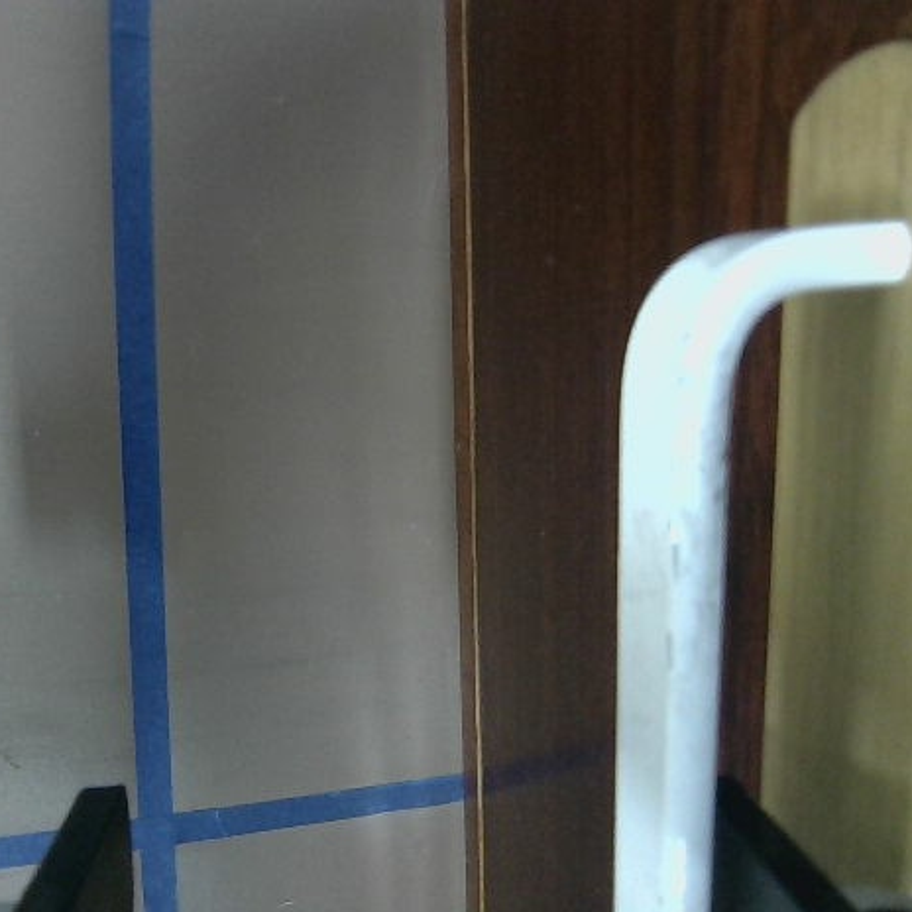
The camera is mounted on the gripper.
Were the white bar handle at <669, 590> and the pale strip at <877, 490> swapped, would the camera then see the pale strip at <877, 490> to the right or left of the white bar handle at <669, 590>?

left

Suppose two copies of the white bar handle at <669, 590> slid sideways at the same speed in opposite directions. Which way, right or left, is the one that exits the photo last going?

left

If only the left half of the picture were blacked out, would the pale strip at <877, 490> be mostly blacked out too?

no

